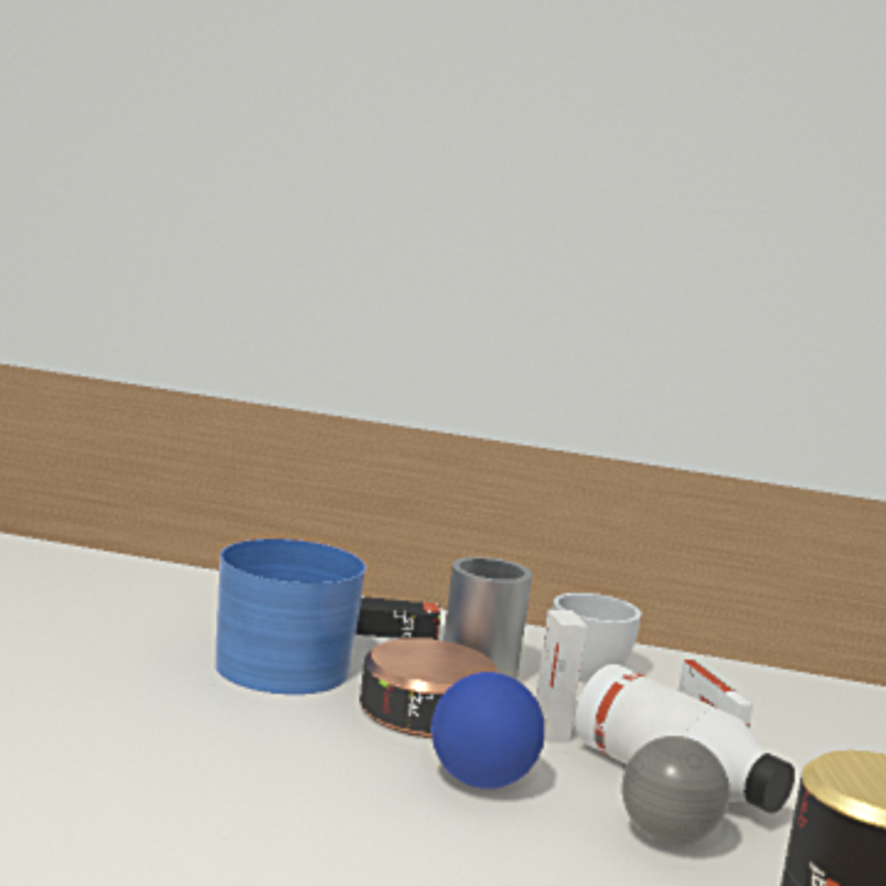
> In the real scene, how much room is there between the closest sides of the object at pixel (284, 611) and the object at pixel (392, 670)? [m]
0.019m
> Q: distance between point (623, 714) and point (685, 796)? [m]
0.104m
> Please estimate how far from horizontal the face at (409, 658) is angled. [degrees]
0 deg
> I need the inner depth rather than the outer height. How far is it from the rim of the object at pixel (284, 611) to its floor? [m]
0.072m
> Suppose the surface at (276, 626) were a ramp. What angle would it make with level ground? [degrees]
88 deg
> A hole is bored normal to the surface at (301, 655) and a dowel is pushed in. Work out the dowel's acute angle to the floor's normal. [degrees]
87 deg
